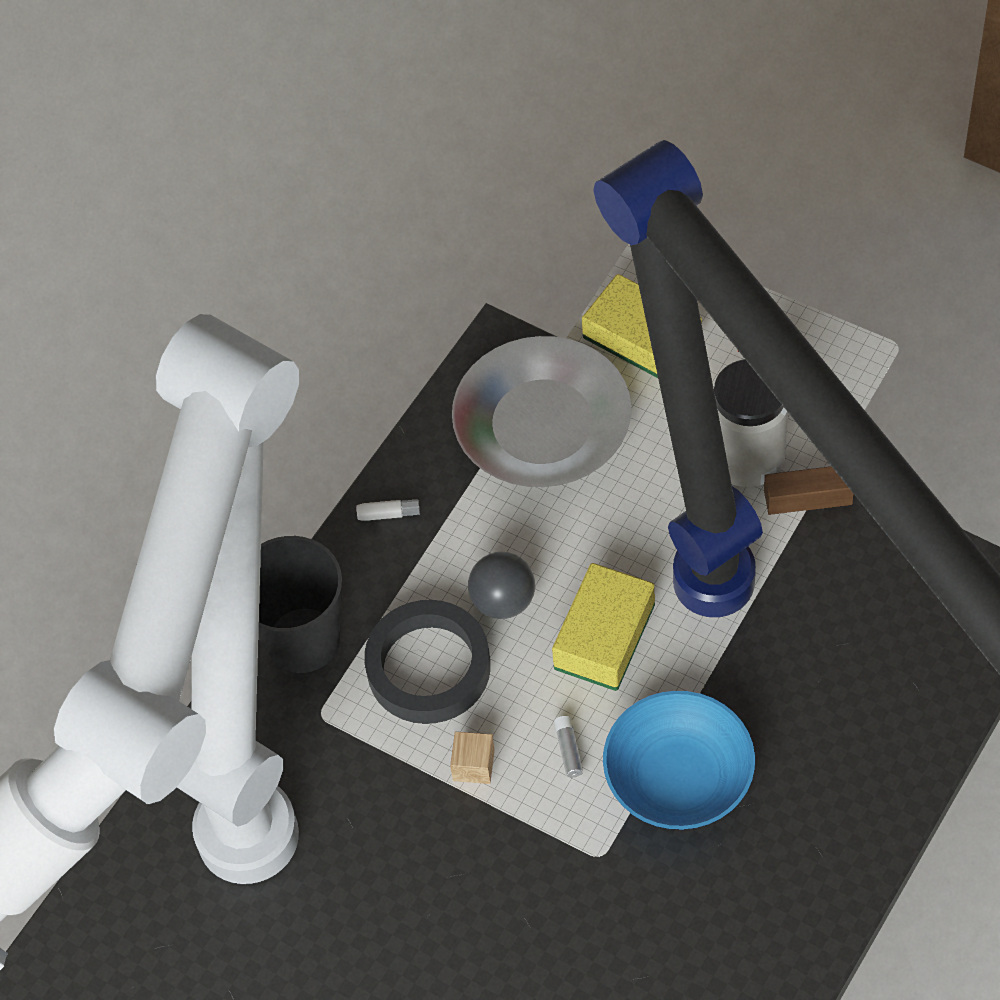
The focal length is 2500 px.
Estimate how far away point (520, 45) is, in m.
3.651
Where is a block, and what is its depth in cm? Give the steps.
Location: (805, 490)
Edges: (805, 469), (810, 509)
Size in pixels = sqrt((810 - 805)^2 + (509 - 469)^2) = 40 px
Real size ≈ 3.5 cm
Depth = focal length * real size / size in pixels = 2500 * 3.5 / 40 = 218.8 cm
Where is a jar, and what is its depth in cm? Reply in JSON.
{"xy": [750, 424], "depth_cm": 207.9}
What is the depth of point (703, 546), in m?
2.011
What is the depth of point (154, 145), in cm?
359.7
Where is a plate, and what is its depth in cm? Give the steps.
Location: (541, 411)
Edges: (452, 411), (630, 411)
Size in pixels = 630 - 452 = 178 px
Real size ≈ 15.6 cm
Depth = focal length * real size / size in pixels = 2500 * 15.6 / 178 = 219.1 cm
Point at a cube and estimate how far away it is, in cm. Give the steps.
Location: (472, 757)
Edges: (469, 782), (474, 733)
Size in pixels = sqrt((474 - 469)^2 + (782 - 733)^2) = 49 px
Real size ≈ 4.0 cm
Depth = focal length * real size / size in pixels = 2500 * 4.0 / 49 = 204.1 cm
